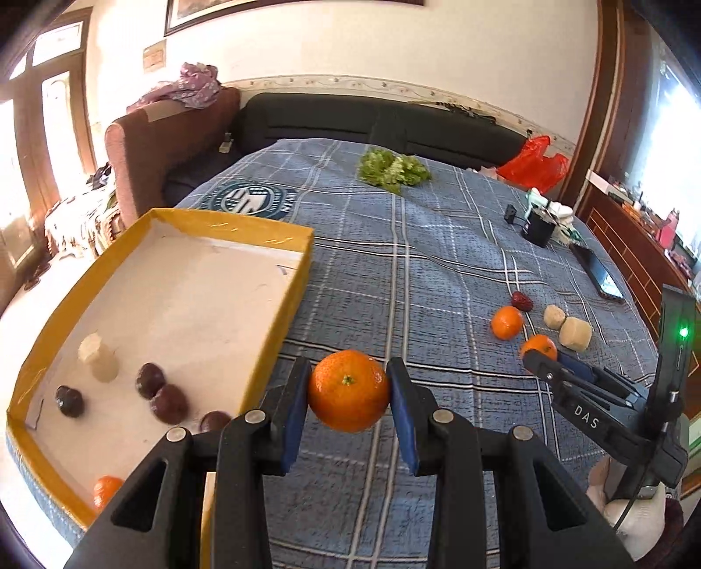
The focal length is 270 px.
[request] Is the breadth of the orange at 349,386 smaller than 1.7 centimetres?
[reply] no
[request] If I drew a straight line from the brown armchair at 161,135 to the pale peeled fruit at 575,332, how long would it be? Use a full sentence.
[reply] The Euclidean distance from the brown armchair at 161,135 to the pale peeled fruit at 575,332 measures 154.8 centimetres.
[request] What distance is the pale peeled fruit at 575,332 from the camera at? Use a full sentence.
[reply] The depth of the pale peeled fruit at 575,332 is 21.8 centimetres.
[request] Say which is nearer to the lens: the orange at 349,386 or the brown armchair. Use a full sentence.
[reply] Of the brown armchair and the orange at 349,386, the one nearer the lens is the orange.
